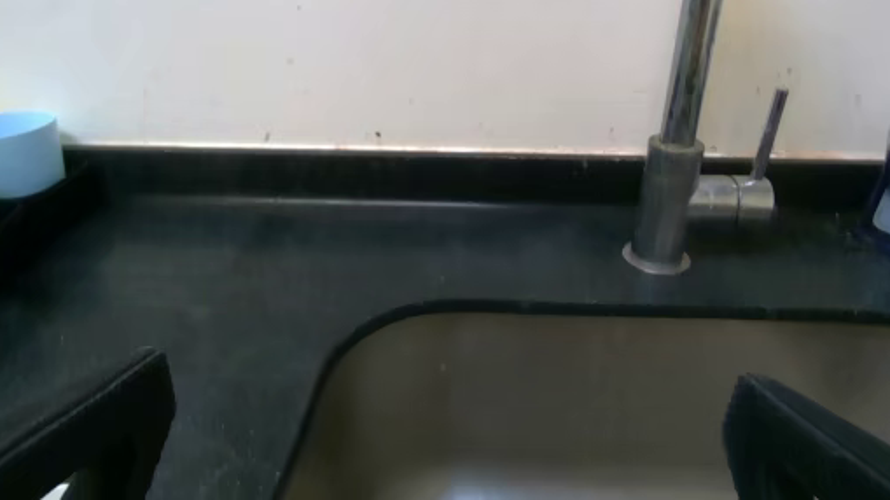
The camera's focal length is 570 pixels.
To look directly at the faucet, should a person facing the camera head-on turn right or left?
Left
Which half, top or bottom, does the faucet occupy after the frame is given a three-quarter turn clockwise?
Top
